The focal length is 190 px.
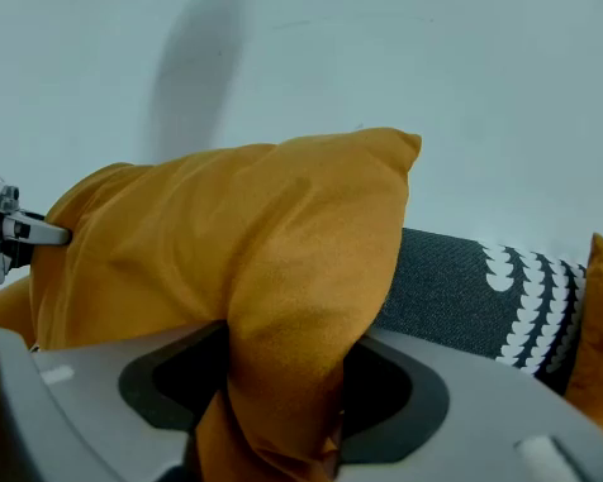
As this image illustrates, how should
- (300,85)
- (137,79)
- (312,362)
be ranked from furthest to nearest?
(137,79) > (300,85) > (312,362)

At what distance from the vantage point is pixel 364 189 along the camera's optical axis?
0.085 meters

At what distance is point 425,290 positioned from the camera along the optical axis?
20.6 cm

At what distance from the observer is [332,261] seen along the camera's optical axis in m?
0.076

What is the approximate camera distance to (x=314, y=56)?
197mm

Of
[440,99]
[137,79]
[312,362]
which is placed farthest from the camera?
[137,79]

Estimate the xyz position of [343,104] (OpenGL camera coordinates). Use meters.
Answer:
(0.059, 0.176, -0.215)

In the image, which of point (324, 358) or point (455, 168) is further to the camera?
point (455, 168)

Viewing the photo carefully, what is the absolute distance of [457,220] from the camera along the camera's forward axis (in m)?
0.221

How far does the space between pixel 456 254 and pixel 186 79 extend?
0.520 m

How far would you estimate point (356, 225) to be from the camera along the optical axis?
81 millimetres

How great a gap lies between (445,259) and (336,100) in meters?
0.241

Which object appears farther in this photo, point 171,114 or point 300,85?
point 171,114

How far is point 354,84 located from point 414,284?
0.847 feet

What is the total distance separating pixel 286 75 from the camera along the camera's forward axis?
0.217 meters

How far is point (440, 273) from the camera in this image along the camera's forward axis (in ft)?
0.663

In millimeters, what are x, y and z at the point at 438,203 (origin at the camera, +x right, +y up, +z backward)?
(180, 47, -223)

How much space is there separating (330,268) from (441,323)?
0.221 meters

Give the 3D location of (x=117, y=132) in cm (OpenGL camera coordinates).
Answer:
(-52.7, 31.3, -35.7)

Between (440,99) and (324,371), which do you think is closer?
(324,371)

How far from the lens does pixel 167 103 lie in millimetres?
284

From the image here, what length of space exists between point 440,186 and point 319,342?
0.249 metres

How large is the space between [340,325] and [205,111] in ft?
1.233
